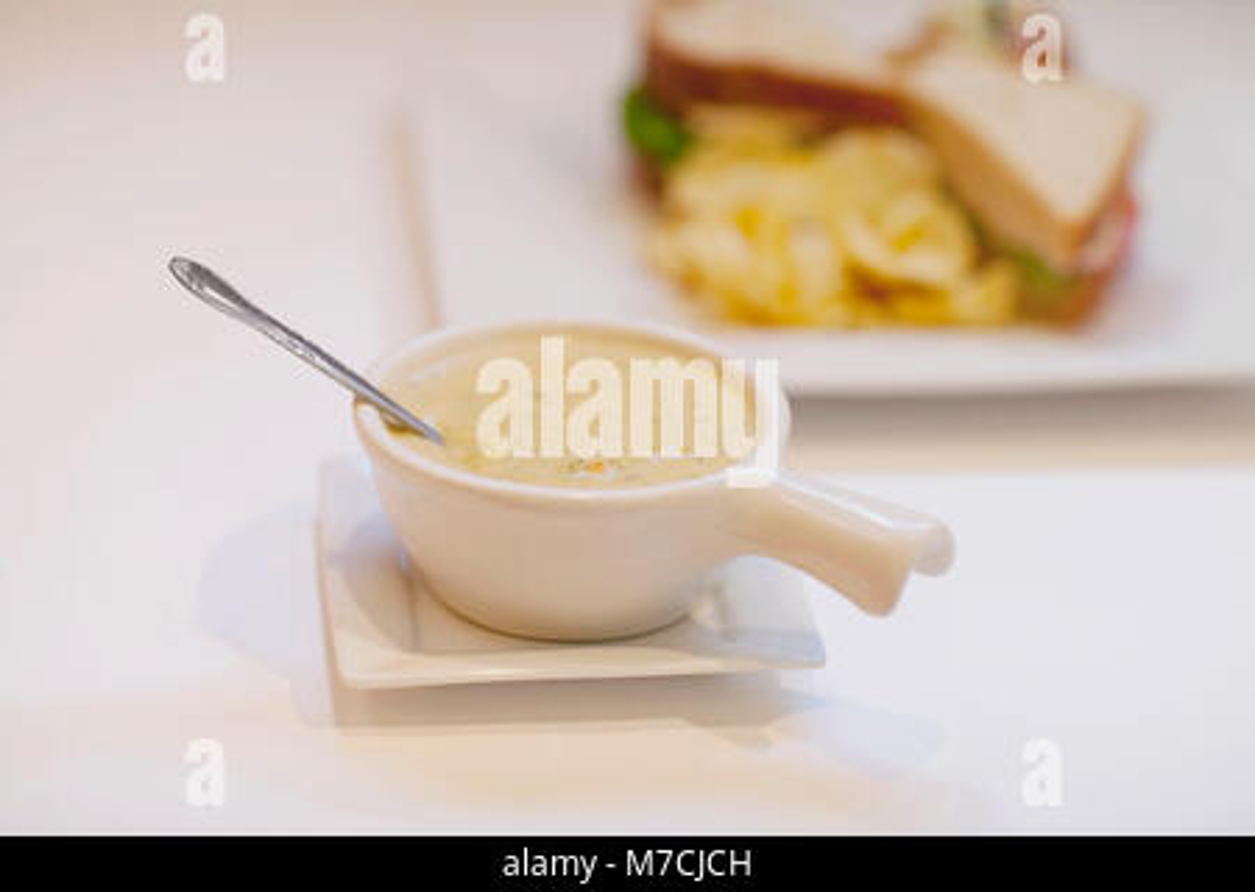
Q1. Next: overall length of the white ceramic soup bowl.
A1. 0.159 metres.

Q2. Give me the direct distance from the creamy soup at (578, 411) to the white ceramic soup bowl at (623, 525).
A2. 0.060 metres.

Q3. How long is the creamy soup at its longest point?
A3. 0.109 metres.

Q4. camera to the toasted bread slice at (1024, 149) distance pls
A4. 1.076 metres.

